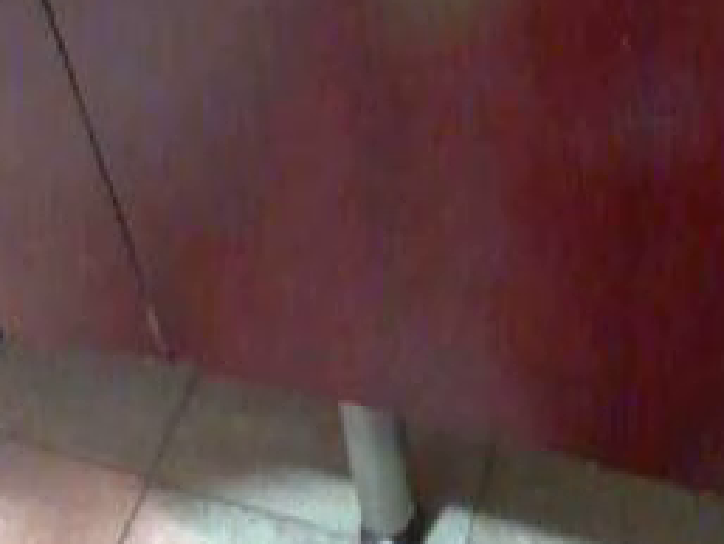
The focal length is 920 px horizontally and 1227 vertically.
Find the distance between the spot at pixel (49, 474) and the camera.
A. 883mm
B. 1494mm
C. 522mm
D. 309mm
A
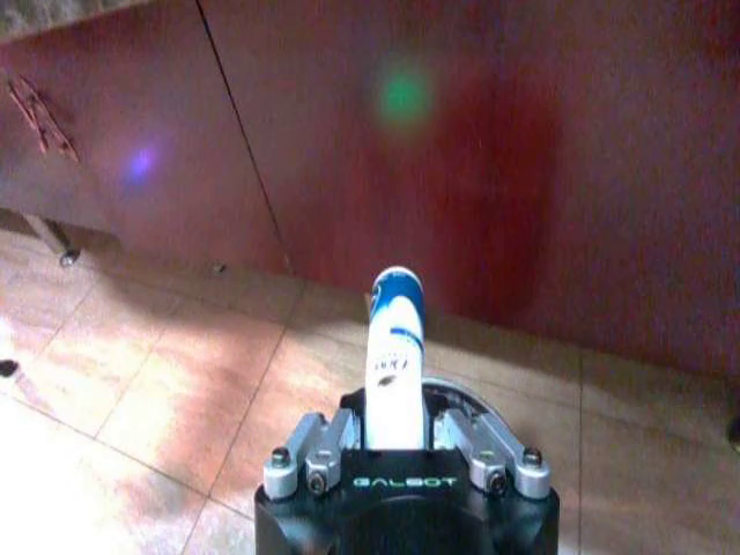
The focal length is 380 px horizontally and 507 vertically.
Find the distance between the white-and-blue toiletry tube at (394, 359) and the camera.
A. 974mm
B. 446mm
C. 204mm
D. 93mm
C
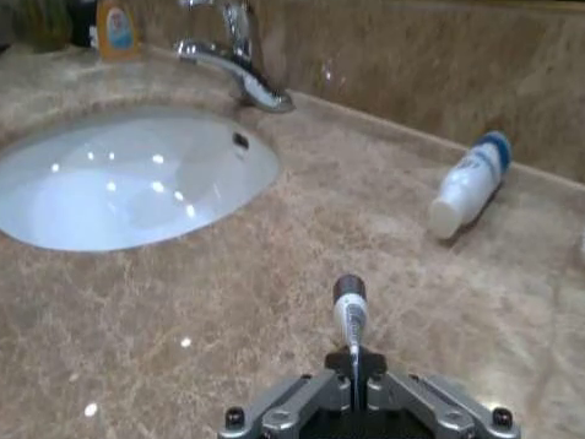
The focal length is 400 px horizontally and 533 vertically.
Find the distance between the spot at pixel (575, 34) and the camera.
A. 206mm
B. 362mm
B
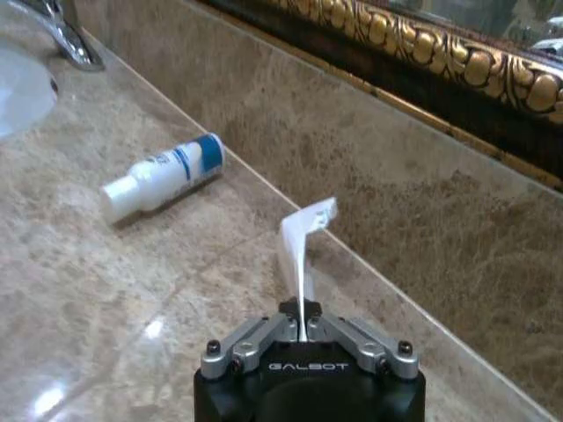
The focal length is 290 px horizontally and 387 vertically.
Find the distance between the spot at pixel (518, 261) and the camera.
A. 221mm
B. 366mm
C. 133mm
A
